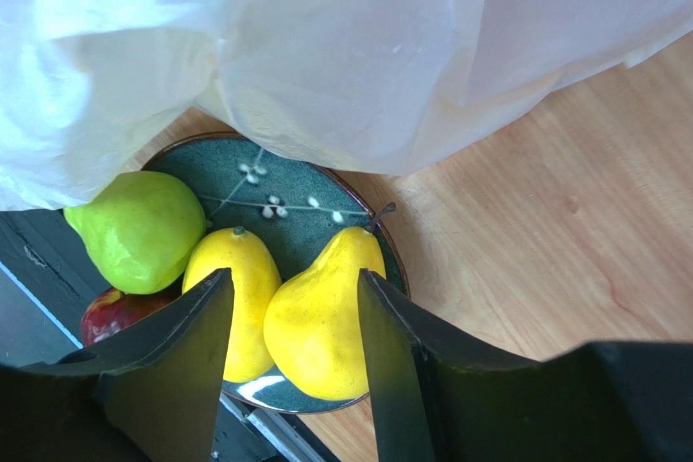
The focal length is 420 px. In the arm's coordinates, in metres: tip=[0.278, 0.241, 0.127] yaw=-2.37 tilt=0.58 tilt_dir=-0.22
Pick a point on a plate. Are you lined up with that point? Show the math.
Plate: at (295, 217)
Going straight down, the gripper lands at: (350, 201)
Error right in the image ≈ -0.037 m
Error up in the image ≈ -0.020 m
Image right, in the arm's axes = (cos(yaw), sin(yaw)) = (cos(-2.37), sin(-2.37)) = (-0.717, -0.697)
Image up, in the arm's axes = (-sin(yaw), cos(yaw)) = (0.697, -0.717)
Move = error right × image right + error up × image up = -0.037 × (-0.717, -0.697) + (-0.020) × (0.697, -0.717) = (0.013, 0.040) m
New position = tip + move = (0.278, 0.241) + (0.013, 0.040) = (0.291, 0.281) m
Length of the move = √(0.013² + 0.040²) = 0.042 m
Lined up (within 0.02 m)? 0.042 ≥ 0.02, so no
